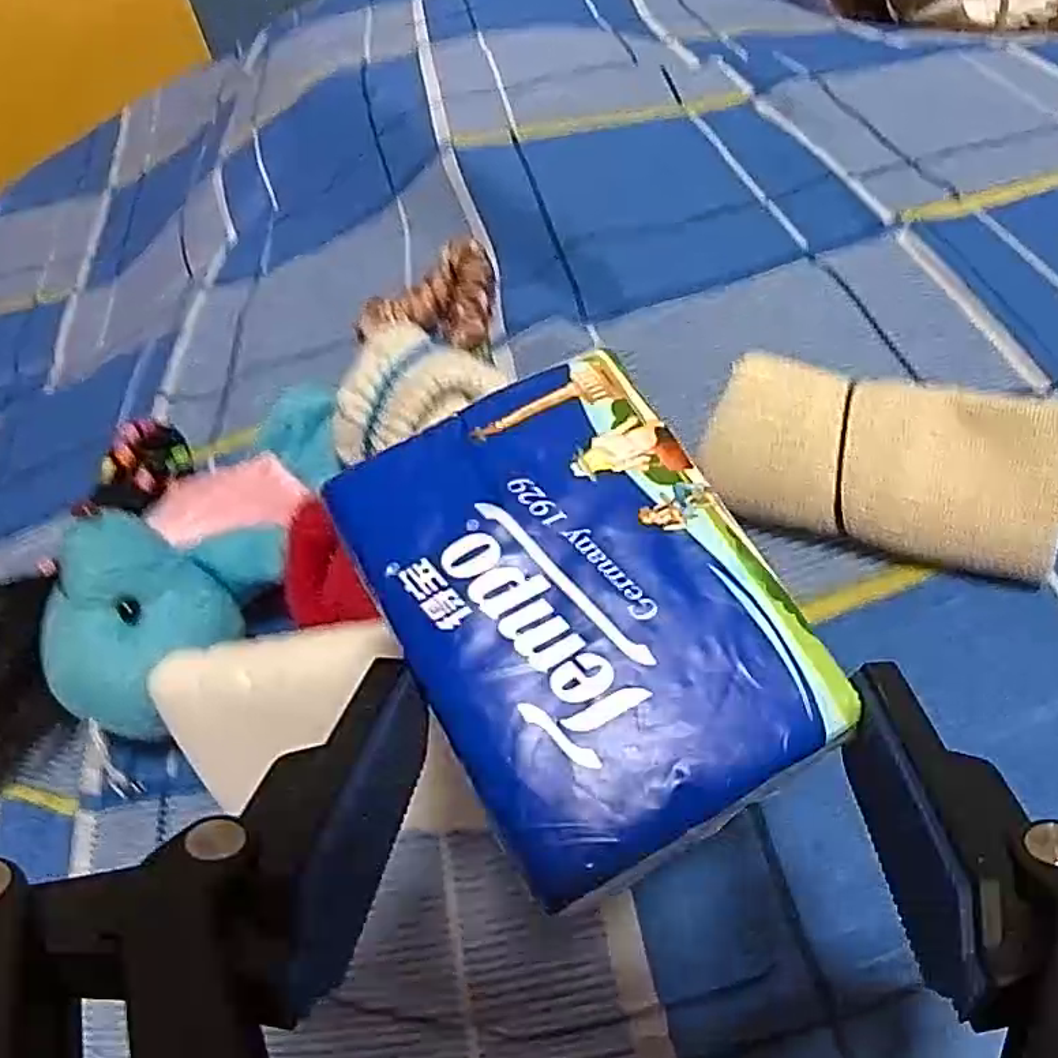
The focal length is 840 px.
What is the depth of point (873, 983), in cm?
14.6
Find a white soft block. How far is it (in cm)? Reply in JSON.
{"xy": [258, 701], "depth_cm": 18.3}
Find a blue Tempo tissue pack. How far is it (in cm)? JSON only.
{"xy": [599, 619], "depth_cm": 10.8}
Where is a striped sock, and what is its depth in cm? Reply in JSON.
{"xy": [408, 387], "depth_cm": 25.7}
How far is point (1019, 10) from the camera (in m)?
0.766
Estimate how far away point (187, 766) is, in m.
0.226
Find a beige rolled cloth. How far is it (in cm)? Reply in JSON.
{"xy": [892, 469], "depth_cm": 21.6}
